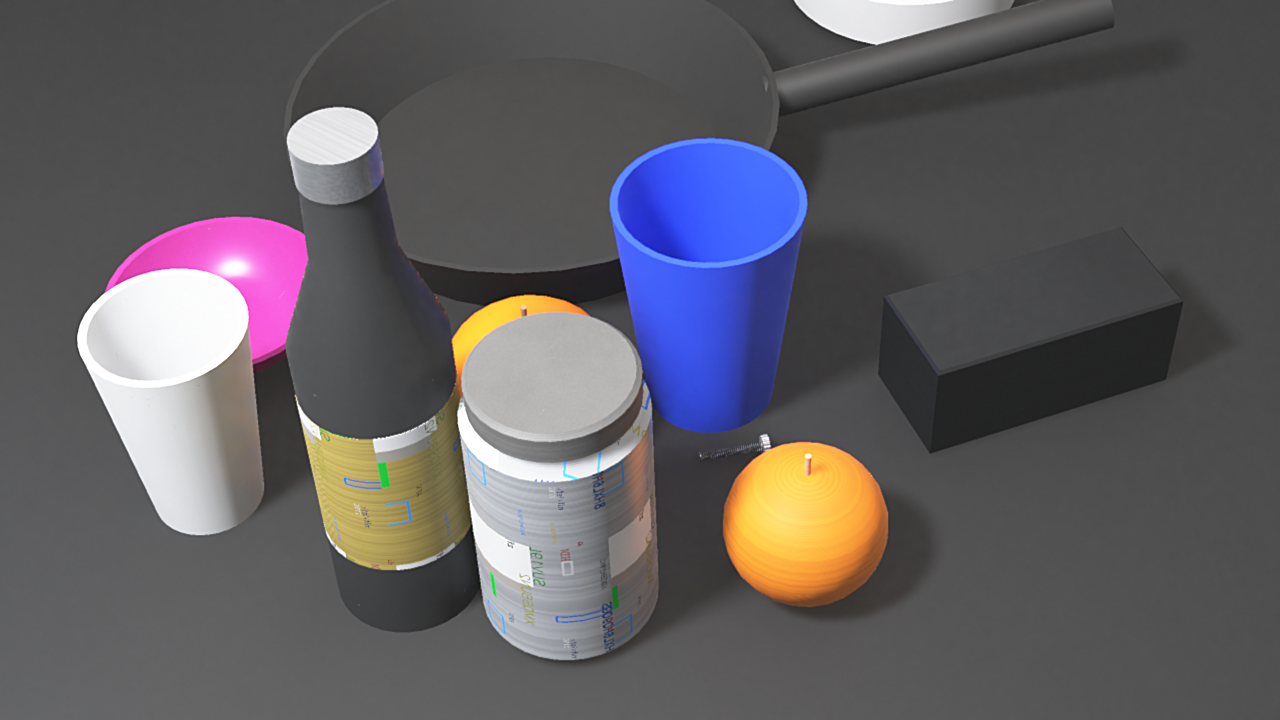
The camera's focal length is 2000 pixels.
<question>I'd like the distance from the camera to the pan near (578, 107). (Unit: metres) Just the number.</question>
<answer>1.034</answer>
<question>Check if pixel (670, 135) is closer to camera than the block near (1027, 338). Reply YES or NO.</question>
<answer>NO</answer>
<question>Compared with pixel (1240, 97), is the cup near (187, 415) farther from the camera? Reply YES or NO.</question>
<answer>NO</answer>
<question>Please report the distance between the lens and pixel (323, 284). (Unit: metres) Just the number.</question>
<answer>0.692</answer>
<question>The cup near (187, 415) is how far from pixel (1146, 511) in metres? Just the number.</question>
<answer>0.395</answer>
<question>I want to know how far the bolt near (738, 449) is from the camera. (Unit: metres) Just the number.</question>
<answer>0.861</answer>
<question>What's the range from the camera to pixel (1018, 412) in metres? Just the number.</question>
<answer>0.865</answer>
